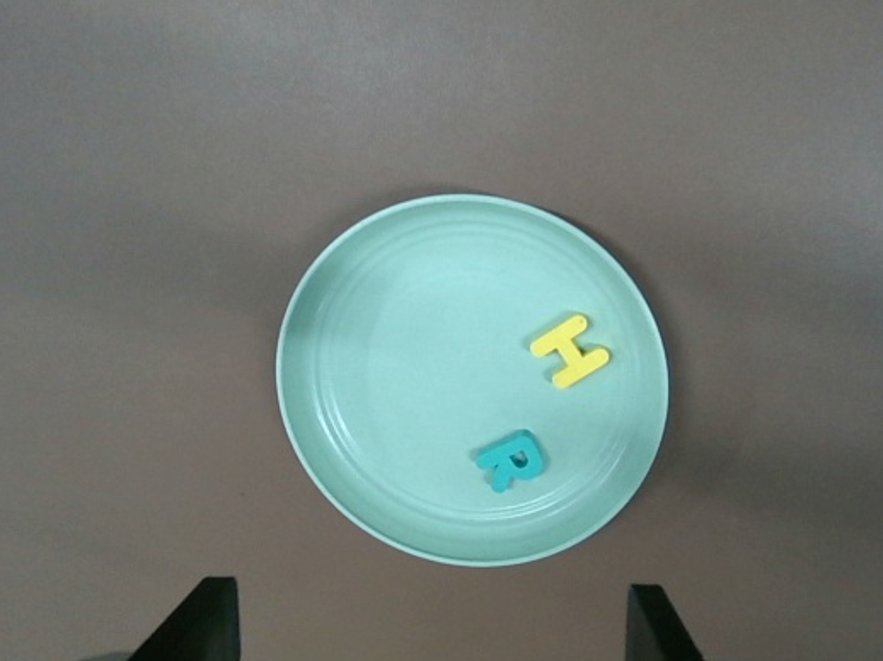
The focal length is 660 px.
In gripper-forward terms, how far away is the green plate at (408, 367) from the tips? That'd be 19.8 cm.
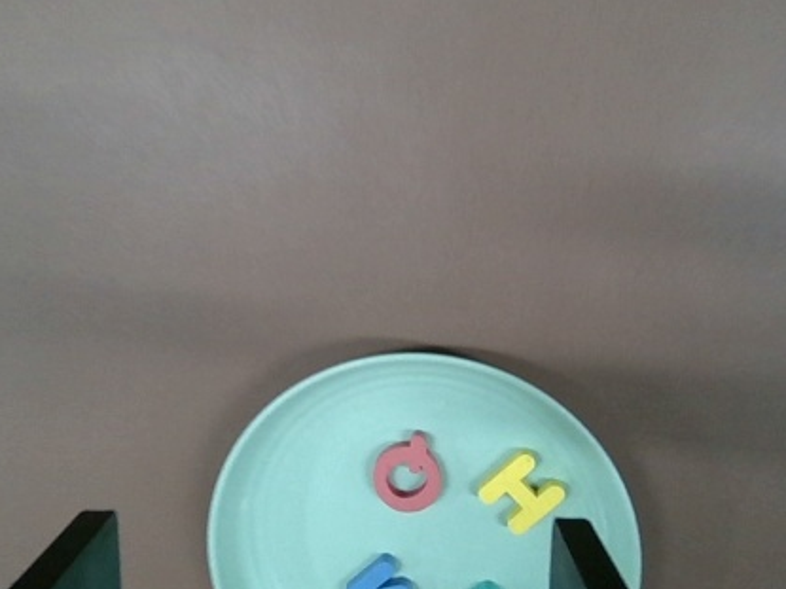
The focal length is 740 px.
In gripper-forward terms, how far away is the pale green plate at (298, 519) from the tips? That'd be 19.4 cm.
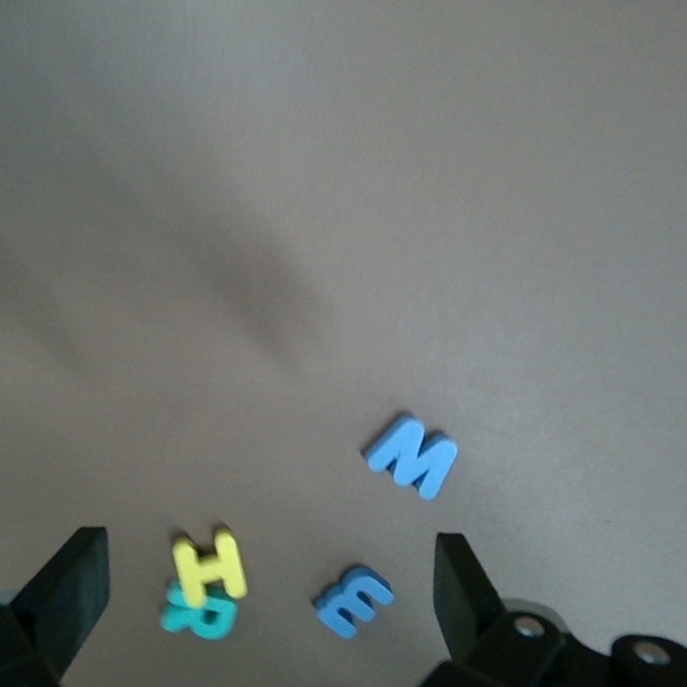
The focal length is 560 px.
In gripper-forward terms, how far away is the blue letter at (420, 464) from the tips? That'd be 9.8 cm.
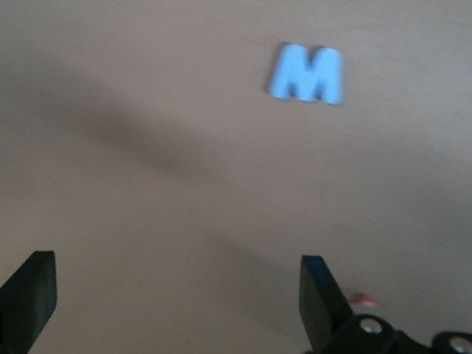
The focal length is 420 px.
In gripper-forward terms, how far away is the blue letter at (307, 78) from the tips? That'd be 7.7 cm.
